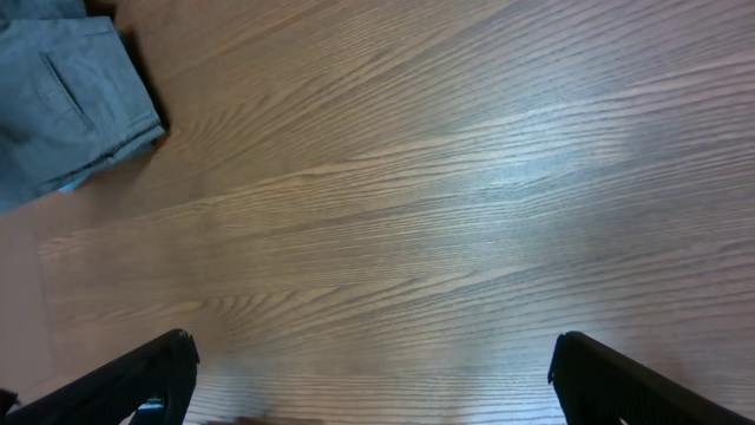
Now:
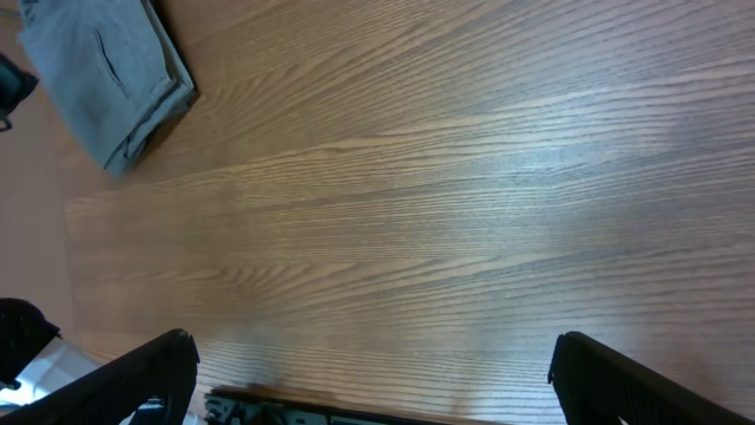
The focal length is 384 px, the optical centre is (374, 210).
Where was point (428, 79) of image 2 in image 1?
[396, 104]
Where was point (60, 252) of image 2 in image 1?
[36, 294]
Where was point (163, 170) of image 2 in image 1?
[140, 205]
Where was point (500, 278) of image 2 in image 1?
[478, 292]
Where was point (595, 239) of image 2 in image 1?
[564, 248]
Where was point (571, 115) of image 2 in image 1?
[532, 131]
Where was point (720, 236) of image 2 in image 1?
[678, 239]
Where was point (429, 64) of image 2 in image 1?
[396, 89]
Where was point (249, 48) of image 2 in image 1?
[221, 82]
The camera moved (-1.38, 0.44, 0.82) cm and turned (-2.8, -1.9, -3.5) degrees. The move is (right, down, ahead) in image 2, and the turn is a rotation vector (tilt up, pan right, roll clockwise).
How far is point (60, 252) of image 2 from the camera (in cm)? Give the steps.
Match in image 1: (36, 294)
Lens distortion: small
Corrected for the turn = (36, 294) rotated by (2.8, 1.9, 3.5) degrees = (57, 253)
Disparity in x = 57 - 60 = -3 px, too small to triangulate
Estimated depth: about 83.6 cm
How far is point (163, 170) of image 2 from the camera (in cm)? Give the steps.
Match in image 1: (140, 205)
Lens distortion: small
Corrected for the turn = (140, 205) rotated by (2.8, 1.9, 3.5) degrees = (158, 173)
Disparity in x = 158 - 163 = -5 px, too small to triangulate
Estimated depth: about 66.9 cm
